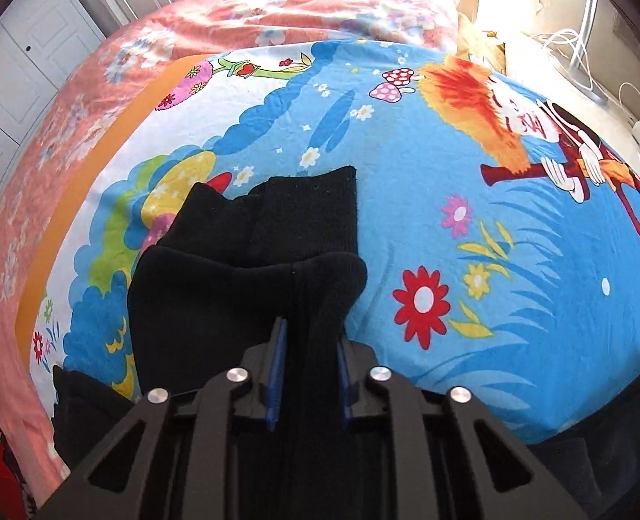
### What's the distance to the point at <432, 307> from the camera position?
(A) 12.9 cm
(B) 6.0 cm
(A) 12.9 cm

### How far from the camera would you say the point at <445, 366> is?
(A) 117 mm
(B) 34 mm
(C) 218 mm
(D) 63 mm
(A) 117 mm

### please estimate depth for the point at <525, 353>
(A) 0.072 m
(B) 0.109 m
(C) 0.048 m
(B) 0.109 m

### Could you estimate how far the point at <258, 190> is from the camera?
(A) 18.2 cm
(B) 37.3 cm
(A) 18.2 cm

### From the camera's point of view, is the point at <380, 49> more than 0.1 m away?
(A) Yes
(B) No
(A) Yes

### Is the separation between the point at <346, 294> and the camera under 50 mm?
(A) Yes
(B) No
(B) No

